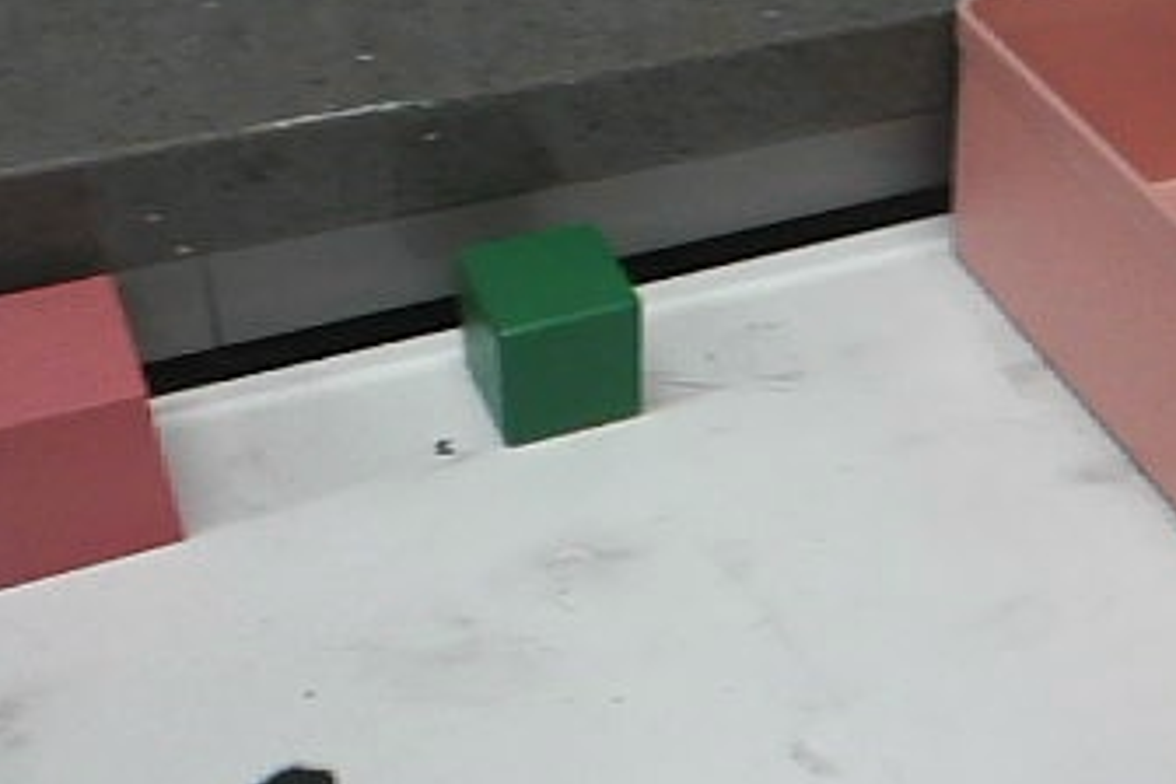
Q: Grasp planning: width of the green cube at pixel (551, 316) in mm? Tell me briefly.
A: It's about 60 mm across.
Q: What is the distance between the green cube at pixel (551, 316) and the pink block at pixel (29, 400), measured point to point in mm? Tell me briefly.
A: Roughly 152 mm in a straight line.
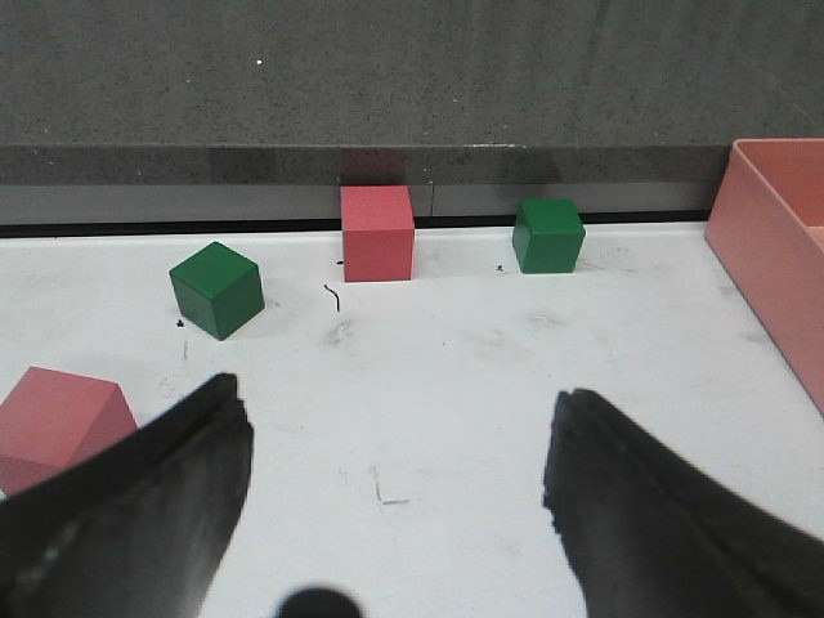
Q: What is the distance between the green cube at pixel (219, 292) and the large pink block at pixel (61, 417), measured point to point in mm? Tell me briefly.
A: Roughly 136 mm in a straight line.
